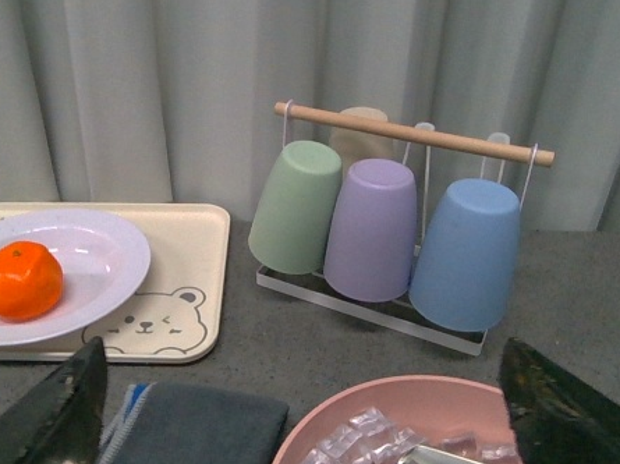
<question>Tell me the gap between the fingertips and the cup rack seen at column 396, row 314. Answer in m. Number only.</question>
<answer>0.444</answer>
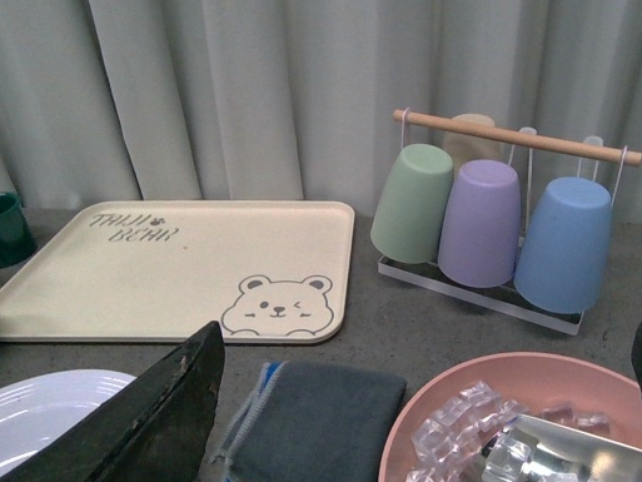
<question>Tell me the gap between the fingertips and the cup rack seen at column 499, row 298. Answer in m. Number only.</question>
<answer>0.443</answer>
